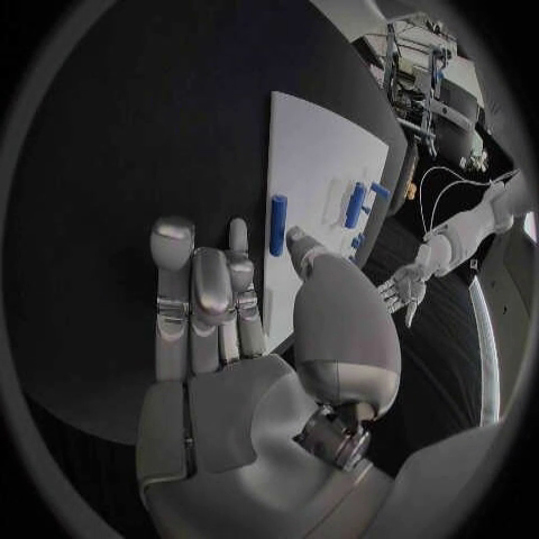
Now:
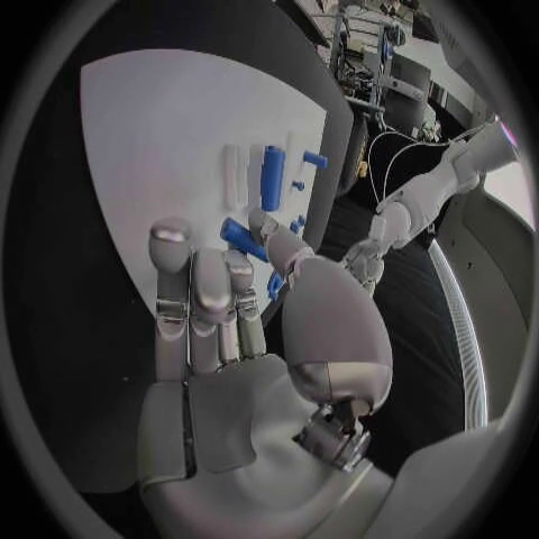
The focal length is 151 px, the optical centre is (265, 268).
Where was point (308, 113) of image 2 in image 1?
[376, 151]
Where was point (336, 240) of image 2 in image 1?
[382, 262]
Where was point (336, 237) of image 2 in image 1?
[382, 259]
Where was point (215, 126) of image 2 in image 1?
[328, 163]
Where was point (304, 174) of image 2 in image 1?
[368, 200]
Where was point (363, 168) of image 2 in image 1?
[411, 191]
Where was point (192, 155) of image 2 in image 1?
[314, 181]
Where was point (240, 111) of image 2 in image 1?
[341, 154]
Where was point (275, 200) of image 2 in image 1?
[354, 222]
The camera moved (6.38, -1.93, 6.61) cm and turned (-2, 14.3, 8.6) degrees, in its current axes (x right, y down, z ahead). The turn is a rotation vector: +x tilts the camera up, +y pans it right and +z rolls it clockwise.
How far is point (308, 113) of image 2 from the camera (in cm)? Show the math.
Same point in image 1: (376, 151)
Lens distortion: too large to triangulate
Estimated depth ≈ 20.2 cm
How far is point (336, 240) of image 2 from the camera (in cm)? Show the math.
Same point in image 1: (382, 262)
Lens distortion: too large to triangulate
Estimated depth ≈ 159.6 cm
